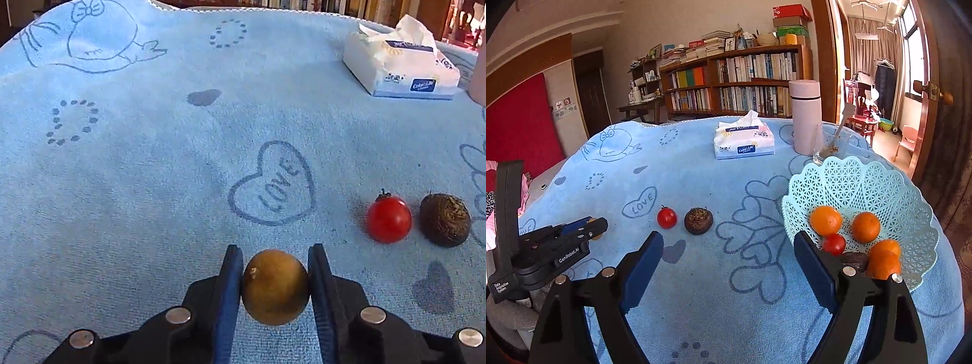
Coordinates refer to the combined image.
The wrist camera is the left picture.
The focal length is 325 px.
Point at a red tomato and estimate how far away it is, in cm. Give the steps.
Location: (388, 219)
Edges: (372, 239), (404, 201)
Apparent span = √((404 − 372)² + (239 − 201)²) = 50 px
Physical span ≈ 3.0 cm
Distance = focal length × physical span / apparent span = 325 × 3.0 / 50 = 19.5 cm
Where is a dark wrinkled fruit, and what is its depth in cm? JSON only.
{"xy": [444, 219], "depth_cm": 18.9}
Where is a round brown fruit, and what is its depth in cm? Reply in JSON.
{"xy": [274, 294], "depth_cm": 10.6}
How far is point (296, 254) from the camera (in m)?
0.18
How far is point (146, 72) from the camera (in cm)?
32.6
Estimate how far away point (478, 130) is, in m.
0.31
